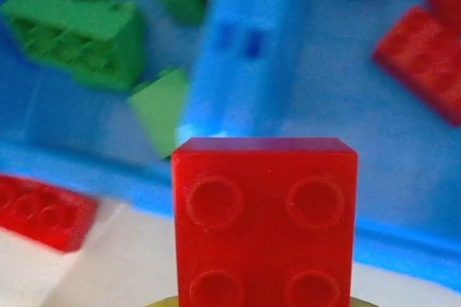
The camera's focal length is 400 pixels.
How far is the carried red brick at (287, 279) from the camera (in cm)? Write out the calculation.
Real span ≈ 3.1 cm
Edge pixels: (178, 279), (350, 279)
Span in the image = 350 − 178 = 172 px
Distance from the camera = focal length × real span / span in the image = 400 × 3.1 / 172 = 7.2 cm
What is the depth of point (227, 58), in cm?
12.7
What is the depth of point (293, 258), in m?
0.070
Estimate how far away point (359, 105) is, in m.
0.232
